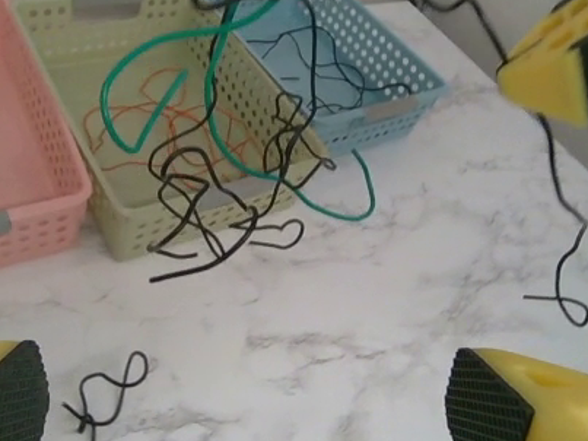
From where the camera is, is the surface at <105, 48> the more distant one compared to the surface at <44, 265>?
Yes.

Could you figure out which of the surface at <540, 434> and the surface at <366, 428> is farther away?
The surface at <366, 428>.

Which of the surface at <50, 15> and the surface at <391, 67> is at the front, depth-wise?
The surface at <50, 15>.

